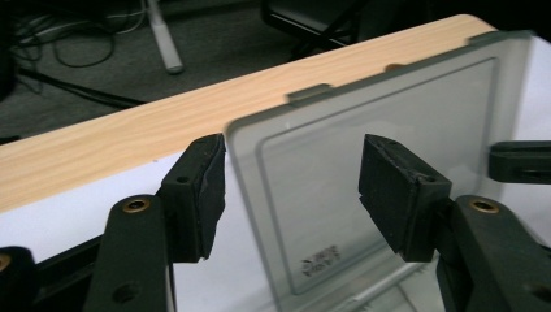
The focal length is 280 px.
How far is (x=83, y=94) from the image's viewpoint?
1.160m

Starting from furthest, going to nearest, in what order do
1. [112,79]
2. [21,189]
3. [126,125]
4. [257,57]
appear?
[257,57]
[112,79]
[126,125]
[21,189]

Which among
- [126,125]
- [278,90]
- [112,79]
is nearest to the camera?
[126,125]

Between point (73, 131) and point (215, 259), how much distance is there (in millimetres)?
218

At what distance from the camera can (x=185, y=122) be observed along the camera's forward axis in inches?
12.71

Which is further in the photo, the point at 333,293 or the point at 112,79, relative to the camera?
the point at 112,79

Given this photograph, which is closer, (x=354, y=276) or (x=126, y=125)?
(x=354, y=276)

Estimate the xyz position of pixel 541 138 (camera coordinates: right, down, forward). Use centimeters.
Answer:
(30.8, -2.0, 32.2)

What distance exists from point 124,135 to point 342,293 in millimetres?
266

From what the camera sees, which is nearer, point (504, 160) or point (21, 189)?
point (504, 160)

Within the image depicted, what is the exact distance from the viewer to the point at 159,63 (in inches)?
51.16

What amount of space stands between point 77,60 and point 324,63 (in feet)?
4.348

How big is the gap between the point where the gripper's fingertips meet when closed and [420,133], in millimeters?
115

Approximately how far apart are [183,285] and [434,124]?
0.699ft

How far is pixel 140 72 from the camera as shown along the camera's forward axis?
125.8 centimetres

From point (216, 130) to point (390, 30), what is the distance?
80.7 centimetres

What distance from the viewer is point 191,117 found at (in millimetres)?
328

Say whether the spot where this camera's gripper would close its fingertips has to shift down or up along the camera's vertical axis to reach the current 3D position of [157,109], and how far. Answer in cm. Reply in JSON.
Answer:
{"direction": "up", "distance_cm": 6.0}

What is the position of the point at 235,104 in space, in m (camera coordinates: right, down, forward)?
(-0.047, -0.062, 0.345)

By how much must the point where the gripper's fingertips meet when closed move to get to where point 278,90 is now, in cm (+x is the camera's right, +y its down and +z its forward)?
(-0.5, -9.1, 25.2)

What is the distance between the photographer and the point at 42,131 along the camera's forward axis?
104.3cm

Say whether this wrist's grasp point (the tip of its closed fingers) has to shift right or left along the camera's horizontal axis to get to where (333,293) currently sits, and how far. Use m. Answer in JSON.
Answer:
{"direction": "right", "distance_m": 0.029}

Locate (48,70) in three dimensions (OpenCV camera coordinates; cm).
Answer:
(-98.4, -36.9, 121.7)

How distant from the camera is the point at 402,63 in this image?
1.369ft

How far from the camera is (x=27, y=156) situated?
283mm

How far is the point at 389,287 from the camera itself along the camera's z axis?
189mm

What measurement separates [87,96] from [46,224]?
1137 millimetres
